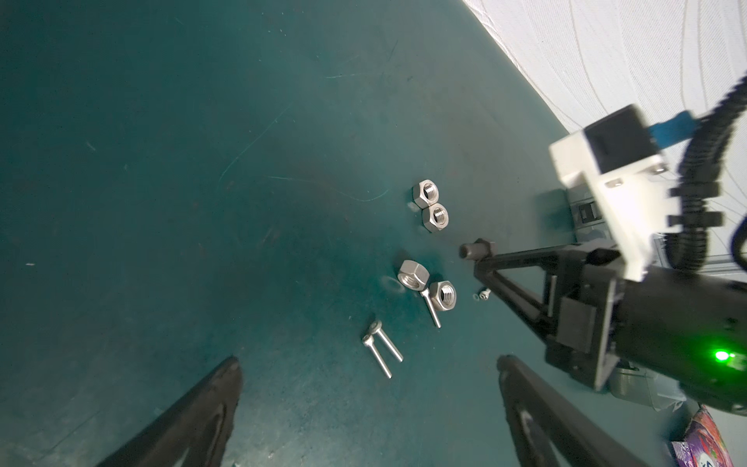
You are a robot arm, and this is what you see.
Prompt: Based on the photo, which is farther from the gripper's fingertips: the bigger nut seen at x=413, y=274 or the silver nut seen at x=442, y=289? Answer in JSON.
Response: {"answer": "silver nut"}

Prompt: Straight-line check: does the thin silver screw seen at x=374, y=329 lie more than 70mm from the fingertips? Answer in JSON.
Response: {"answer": true}

